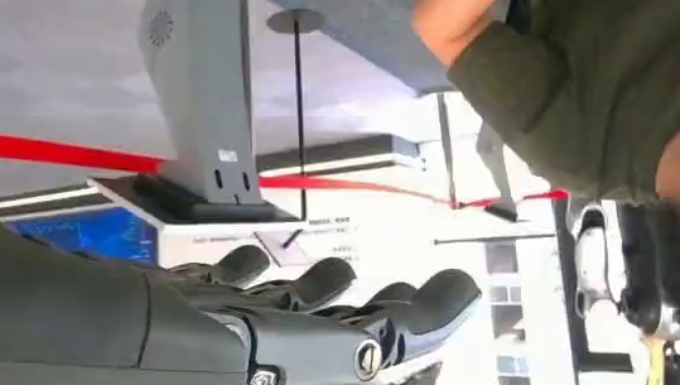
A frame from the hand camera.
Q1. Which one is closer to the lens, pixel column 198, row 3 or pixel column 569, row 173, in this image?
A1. pixel column 569, row 173

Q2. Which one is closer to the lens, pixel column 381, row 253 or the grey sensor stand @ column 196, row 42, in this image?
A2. grey sensor stand @ column 196, row 42

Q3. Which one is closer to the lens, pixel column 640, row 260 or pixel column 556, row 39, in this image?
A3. pixel column 556, row 39

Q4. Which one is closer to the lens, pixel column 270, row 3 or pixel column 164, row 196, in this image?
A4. pixel column 164, row 196

